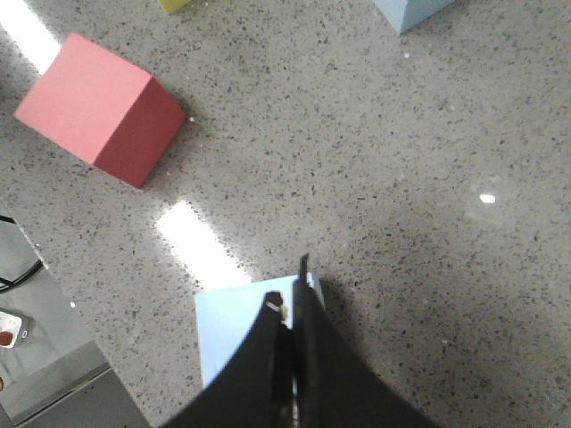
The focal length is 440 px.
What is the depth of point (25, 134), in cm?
31.5
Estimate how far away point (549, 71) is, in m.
0.280
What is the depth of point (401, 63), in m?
0.293
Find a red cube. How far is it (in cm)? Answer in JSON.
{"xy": [95, 104], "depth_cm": 24.5}
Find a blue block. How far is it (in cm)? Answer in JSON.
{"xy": [403, 13], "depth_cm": 28.0}
